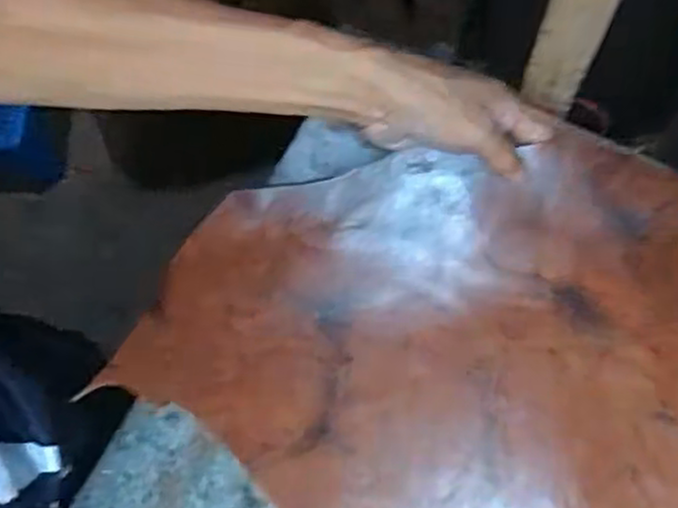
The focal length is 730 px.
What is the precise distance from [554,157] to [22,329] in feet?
1.391

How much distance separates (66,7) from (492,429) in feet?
1.116

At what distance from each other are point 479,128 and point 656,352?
189mm

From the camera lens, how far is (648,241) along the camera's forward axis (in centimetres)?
47.0

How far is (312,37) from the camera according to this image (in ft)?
1.286

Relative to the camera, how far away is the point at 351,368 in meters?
0.472

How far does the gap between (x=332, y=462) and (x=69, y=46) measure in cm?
28.3

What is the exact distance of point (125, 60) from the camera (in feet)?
1.237

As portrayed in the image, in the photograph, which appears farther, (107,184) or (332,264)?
(107,184)

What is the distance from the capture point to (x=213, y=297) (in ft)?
1.587

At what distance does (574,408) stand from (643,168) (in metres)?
0.164

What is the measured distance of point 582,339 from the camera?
46.4cm

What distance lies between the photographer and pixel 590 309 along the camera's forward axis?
46.7cm

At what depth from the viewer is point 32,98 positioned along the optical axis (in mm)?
382

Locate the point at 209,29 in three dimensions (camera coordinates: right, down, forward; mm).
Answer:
(-68, -118, 380)

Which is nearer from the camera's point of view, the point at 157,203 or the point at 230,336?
the point at 230,336

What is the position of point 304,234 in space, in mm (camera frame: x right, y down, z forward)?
(-22, -13, 481)

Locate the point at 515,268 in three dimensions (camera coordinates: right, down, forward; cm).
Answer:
(11.7, 0.9, 47.4)

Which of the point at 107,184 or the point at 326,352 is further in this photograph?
the point at 107,184

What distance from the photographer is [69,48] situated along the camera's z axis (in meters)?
0.367

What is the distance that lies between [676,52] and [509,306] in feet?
3.701
